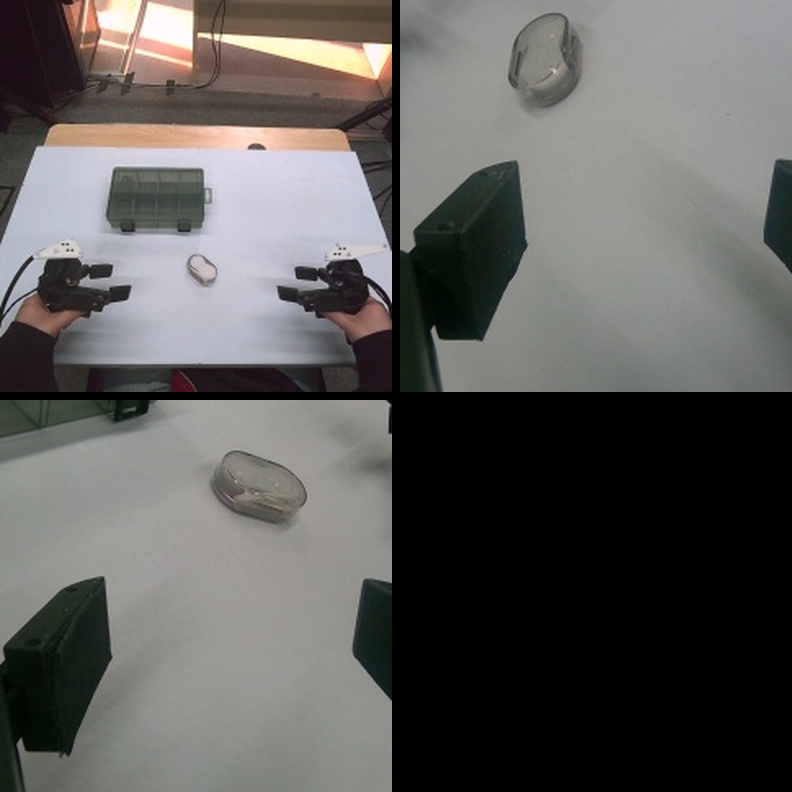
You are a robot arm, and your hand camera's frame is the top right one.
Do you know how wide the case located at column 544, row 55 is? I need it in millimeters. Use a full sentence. The span of the case located at column 544, row 55 from edge to edge is 45 mm.
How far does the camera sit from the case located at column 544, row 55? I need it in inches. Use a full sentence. The range from the camera to the case located at column 544, row 55 is 8.4 in.
